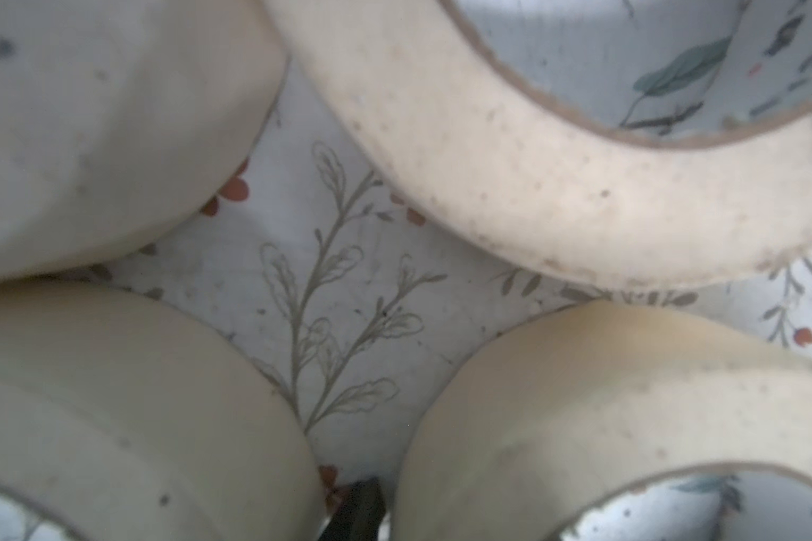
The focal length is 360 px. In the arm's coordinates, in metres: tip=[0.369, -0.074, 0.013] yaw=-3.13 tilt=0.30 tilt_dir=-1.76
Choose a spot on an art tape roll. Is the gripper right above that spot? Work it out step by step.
Art tape roll: at (66, 437)
Going straight down, the gripper lands at: (432, 492)
Offset right in the image ≈ -0.056 m
Offset up in the image ≈ 0.038 m
Image right, in the arm's axes = (cos(yaw), sin(yaw)) = (cos(-3.13), sin(-3.13)) = (-1.000, -0.012)
Image up, in the arm's axes = (-sin(yaw), cos(yaw)) = (0.012, -1.000)
Move = offset right × image right + offset up × image up = -0.056 × (-1.000, -0.012) + 0.038 × (0.012, -1.000) = (0.056, -0.037) m
Target = tip + move = (0.369, -0.074) + (0.056, -0.037) = (0.425, -0.111) m
Length of the move = √(0.056² + (-0.037)²) = 0.067 m
Lined up (within 0.02 m)? 0.067 ≥ 0.02, so no
